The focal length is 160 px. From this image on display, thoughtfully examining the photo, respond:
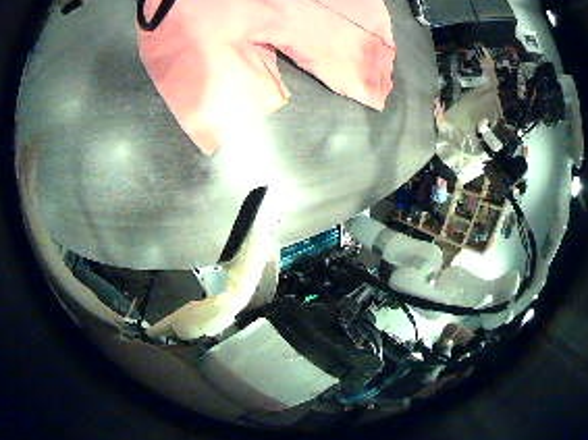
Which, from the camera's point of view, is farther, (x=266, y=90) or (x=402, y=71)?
(x=402, y=71)

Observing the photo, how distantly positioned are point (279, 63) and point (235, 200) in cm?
23.4

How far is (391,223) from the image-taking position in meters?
2.264

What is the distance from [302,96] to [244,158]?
0.143 meters

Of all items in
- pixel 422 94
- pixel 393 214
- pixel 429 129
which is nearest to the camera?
pixel 422 94

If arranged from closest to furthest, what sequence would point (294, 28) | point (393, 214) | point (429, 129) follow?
point (294, 28), point (429, 129), point (393, 214)

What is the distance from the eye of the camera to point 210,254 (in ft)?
0.943

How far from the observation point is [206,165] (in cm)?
20.2

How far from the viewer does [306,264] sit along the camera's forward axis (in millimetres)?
558

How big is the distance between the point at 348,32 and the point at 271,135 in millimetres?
287

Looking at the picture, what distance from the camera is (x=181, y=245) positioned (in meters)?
0.255

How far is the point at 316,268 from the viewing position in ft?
1.878

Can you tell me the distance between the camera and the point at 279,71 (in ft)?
0.536

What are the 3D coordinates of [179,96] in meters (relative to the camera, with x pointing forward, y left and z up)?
(0.129, 0.154, 0.137)

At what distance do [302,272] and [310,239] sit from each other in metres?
0.116

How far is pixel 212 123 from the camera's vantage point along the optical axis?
16.8 centimetres

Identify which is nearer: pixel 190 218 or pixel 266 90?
pixel 266 90

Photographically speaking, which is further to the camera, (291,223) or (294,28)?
(291,223)

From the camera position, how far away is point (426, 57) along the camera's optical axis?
0.276 meters

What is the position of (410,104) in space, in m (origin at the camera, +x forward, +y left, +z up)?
(0.336, -0.396, 0.331)

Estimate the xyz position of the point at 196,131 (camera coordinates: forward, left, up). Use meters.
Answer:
(0.164, 0.133, 0.102)

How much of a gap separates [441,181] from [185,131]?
2013 mm

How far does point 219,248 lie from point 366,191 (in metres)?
0.366
